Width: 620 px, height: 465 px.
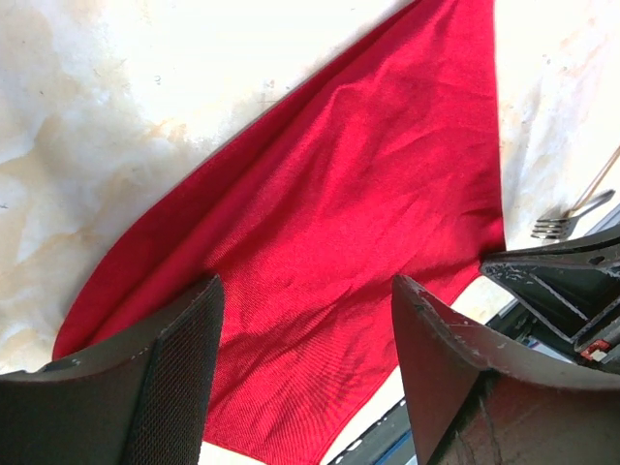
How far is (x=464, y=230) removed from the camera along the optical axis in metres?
0.293

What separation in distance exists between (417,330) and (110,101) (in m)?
0.111

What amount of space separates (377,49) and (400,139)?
0.048m

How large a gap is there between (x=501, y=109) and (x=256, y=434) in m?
0.249

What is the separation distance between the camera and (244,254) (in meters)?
0.173

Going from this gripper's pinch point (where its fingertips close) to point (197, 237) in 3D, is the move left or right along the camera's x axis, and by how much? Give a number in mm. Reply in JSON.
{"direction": "left", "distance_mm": 41}

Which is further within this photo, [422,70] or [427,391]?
[422,70]

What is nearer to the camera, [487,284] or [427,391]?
[427,391]

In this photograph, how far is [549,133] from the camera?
32.8 cm

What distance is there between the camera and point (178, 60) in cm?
13.1

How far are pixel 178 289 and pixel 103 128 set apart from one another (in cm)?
6.3

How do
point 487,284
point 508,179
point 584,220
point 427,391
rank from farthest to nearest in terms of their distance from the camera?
point 584,220
point 487,284
point 508,179
point 427,391

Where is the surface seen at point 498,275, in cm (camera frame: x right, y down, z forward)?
(14.3, 3.3, 31.8)

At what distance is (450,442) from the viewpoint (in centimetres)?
8.9

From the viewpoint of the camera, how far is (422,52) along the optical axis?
0.191 meters

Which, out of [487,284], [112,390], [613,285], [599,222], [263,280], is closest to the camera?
[112,390]

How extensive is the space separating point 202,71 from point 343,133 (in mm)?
66

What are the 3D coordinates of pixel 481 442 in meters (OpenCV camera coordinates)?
(0.030, 0.037, 0.073)

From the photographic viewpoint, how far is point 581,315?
0.282m

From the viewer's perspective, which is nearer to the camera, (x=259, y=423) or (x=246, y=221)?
(x=246, y=221)

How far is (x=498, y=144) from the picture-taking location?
269mm

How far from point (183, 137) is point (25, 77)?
0.155ft

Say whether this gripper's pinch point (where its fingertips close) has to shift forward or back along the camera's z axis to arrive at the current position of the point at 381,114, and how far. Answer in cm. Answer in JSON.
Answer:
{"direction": "forward", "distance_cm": 4.1}

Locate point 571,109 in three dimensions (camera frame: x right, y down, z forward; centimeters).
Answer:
(21.0, -9.9, 33.5)

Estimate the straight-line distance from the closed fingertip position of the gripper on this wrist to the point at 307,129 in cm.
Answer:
6.2

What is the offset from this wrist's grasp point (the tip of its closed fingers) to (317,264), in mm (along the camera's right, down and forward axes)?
(4, -3, 56)

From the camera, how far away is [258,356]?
20.9 centimetres
